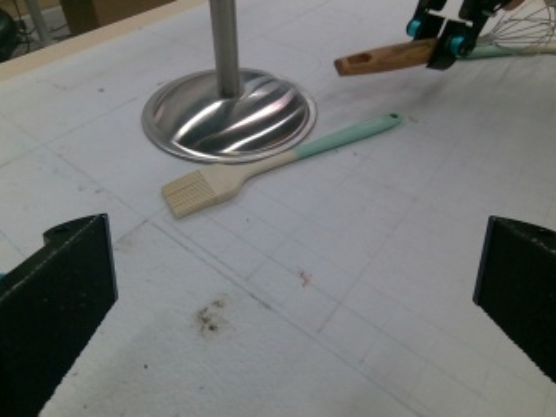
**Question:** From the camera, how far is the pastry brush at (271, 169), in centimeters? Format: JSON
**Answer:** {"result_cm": 27.2}

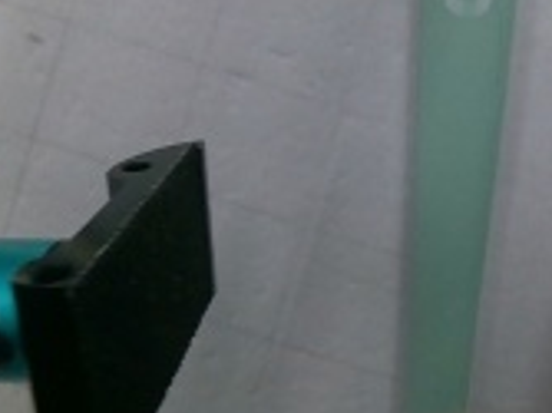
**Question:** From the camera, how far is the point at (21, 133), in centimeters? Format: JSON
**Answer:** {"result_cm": 12.5}

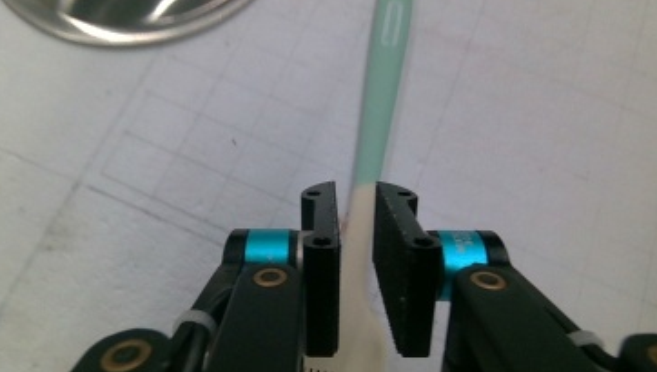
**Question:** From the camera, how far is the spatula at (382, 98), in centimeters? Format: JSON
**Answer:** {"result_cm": 17.0}

